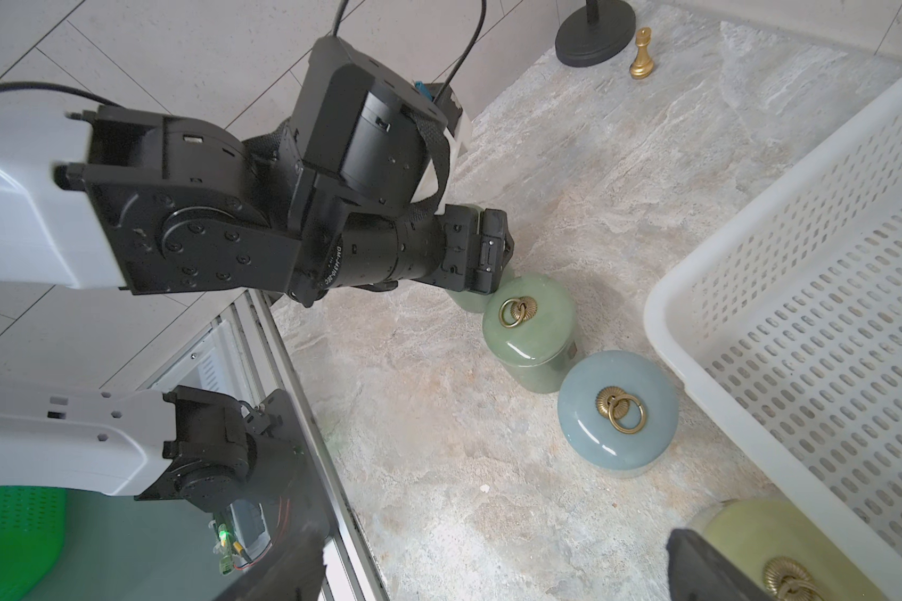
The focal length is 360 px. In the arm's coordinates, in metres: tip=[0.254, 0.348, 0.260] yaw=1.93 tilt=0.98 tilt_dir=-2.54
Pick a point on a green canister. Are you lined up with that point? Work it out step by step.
Green canister: pixel (531, 331)
Going straight down, the gripper lands at: (591, 536)
Offset right in the image ≈ -0.023 m
Offset up in the image ≈ 0.138 m
Image right, in the arm's axes = (cos(yaw), sin(yaw)) = (cos(1.93), sin(1.93)) = (-0.352, 0.936)
Image up, in the arm's axes = (-sin(yaw), cos(yaw)) = (-0.936, -0.352)
Move = offset right × image right + offset up × image up = -0.023 × (-0.352, 0.936) + 0.138 × (-0.936, -0.352) = (-0.121, -0.070) m
New position = tip + move = (0.254, 0.348) + (-0.121, -0.070) = (0.133, 0.278) m
Length of the move = √((-0.121)² + (-0.070)²) = 0.140 m
Lined up (within 0.02 m)? 0.140 ≥ 0.02, so no
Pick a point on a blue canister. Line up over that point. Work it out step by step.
Blue canister: pixel (616, 395)
Going straight down, the gripper lands at: (591, 536)
Offset right in the image ≈ 0.036 m
Offset up in the image ≈ 0.081 m
Image right, in the arm's axes = (cos(yaw), sin(yaw)) = (cos(1.93), sin(1.93)) = (-0.352, 0.936)
Image up, in the arm's axes = (-sin(yaw), cos(yaw)) = (-0.936, -0.352)
Move = offset right × image right + offset up × image up = 0.036 × (-0.352, 0.936) + 0.081 × (-0.936, -0.352) = (-0.088, 0.005) m
New position = tip + move = (0.254, 0.348) + (-0.088, 0.005) = (0.166, 0.353) m
Length of the move = √((-0.088)² + 0.005²) = 0.088 m
Lined up already (within 0.02 m)? 0.088 ≥ 0.02, so no
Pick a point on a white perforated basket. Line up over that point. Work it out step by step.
White perforated basket: pixel (833, 327)
Going straight down, the gripper lands at: (591, 536)
Offset right in the image ≈ 0.215 m
Offset up in the image ≈ 0.149 m
Image right, in the arm's axes = (cos(yaw), sin(yaw)) = (cos(1.93), sin(1.93)) = (-0.352, 0.936)
Image up, in the arm's axes = (-sin(yaw), cos(yaw)) = (-0.936, -0.352)
Move = offset right × image right + offset up × image up = 0.215 × (-0.352, 0.936) + 0.149 × (-0.936, -0.352) = (-0.215, 0.149) m
New position = tip + move = (0.254, 0.348) + (-0.215, 0.149) = (0.039, 0.497) m
Length of the move = √((-0.215)² + 0.149²) = 0.262 m
Lined up already (within 0.02 m)? 0.262 ≥ 0.02, so no
